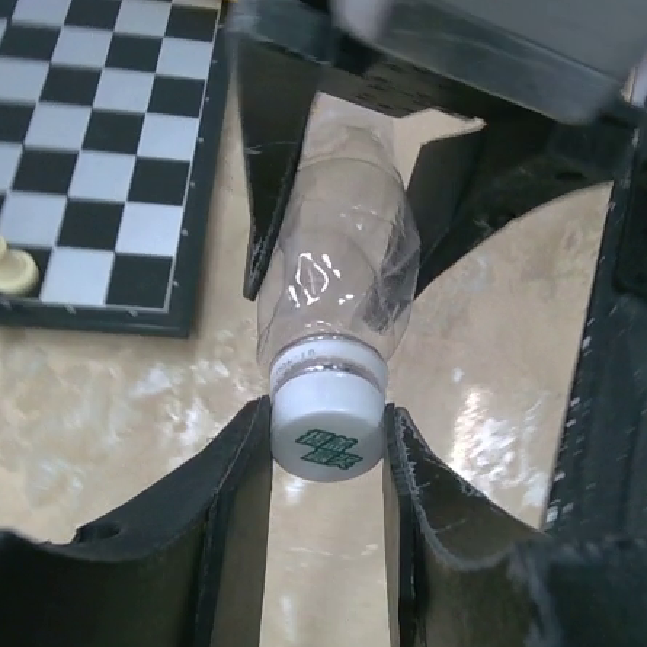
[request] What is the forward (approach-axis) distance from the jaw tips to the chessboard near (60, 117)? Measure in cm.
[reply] 26.8 centimetres
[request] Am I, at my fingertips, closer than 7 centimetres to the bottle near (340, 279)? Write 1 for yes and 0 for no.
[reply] 1
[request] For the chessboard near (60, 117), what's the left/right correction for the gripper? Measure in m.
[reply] 0.187 metres left
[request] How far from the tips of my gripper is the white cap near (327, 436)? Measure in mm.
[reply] 14 millimetres
